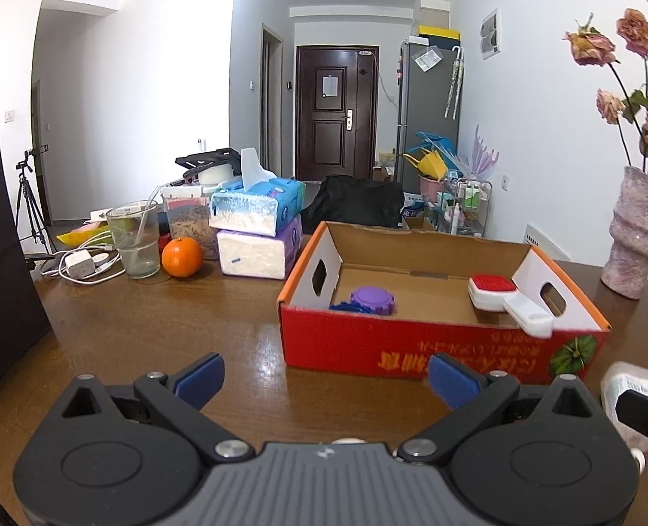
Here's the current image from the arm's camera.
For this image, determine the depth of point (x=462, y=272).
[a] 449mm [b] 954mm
[a] 449mm
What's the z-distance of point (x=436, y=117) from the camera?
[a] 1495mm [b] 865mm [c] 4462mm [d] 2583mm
[d] 2583mm
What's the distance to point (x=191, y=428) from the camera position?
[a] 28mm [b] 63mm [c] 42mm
[b] 63mm
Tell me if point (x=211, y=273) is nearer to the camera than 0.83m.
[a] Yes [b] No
[a] Yes
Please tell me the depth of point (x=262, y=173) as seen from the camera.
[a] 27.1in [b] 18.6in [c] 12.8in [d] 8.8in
[b] 18.6in
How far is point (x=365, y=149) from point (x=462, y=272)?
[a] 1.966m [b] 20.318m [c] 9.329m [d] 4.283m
[d] 4.283m
